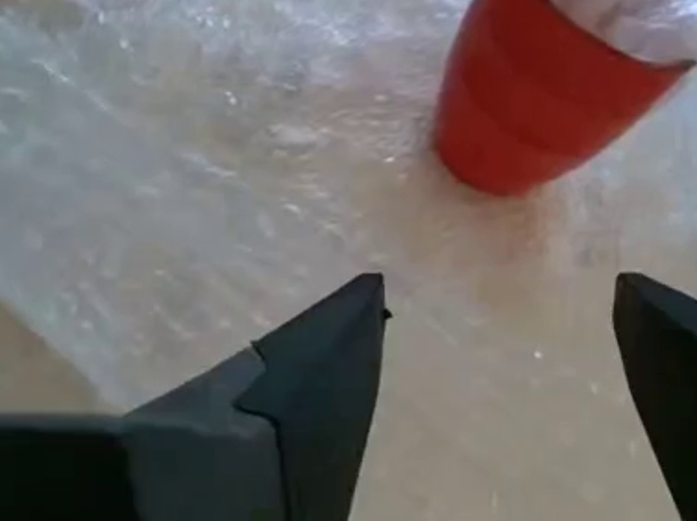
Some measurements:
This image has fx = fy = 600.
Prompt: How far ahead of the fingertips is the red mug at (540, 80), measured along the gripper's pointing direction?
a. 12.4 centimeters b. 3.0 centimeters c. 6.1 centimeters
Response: a. 12.4 centimeters

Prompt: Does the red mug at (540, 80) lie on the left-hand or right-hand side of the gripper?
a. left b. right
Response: b. right

